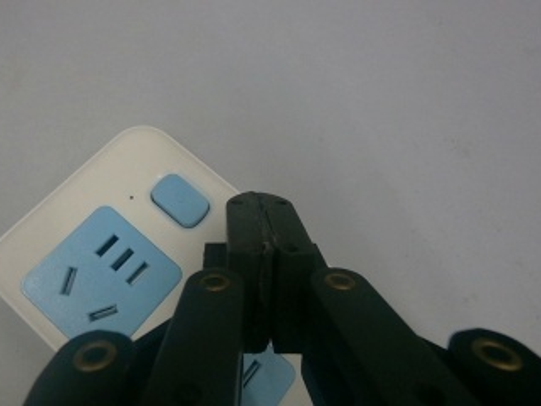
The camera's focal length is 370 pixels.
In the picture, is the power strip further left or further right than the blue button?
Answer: left
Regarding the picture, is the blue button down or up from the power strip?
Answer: up
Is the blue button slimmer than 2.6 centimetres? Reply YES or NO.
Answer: YES
